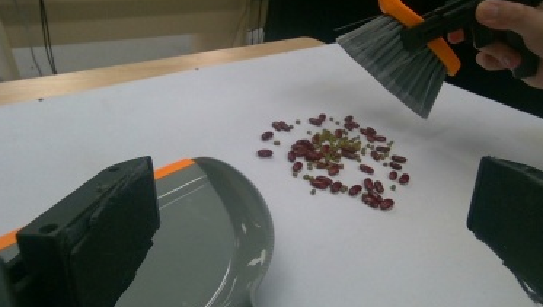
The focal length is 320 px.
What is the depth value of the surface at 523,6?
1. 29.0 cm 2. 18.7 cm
1

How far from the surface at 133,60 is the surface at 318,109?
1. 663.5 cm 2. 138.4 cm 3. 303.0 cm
2

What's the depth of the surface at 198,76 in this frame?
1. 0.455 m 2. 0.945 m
1

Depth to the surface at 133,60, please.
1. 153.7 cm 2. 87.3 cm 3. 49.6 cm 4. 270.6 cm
1

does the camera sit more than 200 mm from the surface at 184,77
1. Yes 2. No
1

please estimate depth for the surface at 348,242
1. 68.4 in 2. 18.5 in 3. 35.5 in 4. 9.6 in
4

